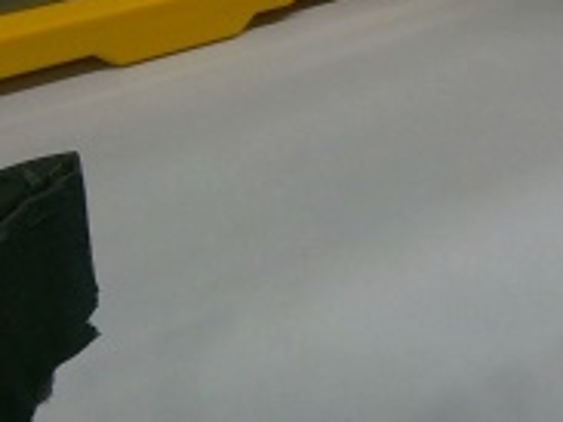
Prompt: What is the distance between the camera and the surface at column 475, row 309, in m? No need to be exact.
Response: 0.18 m

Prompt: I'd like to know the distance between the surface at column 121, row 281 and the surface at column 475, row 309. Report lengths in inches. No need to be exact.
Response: 4 in

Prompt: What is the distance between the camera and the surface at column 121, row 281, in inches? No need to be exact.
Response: 7 in

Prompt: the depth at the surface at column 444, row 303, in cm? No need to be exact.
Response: 18 cm

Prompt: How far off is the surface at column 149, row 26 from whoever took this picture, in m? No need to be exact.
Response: 0.25 m

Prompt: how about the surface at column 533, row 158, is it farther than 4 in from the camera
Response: yes

